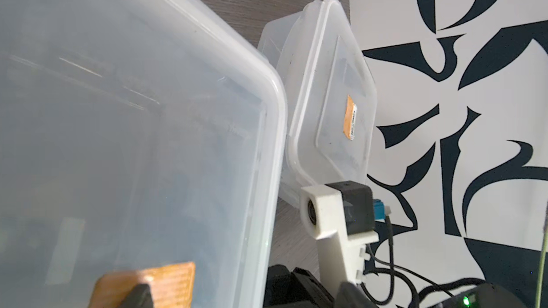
To avoid the lid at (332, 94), the gripper should sidestep left.
As viewed by the camera, the orange sticker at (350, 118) sits, relative to the gripper fingers, on the right.
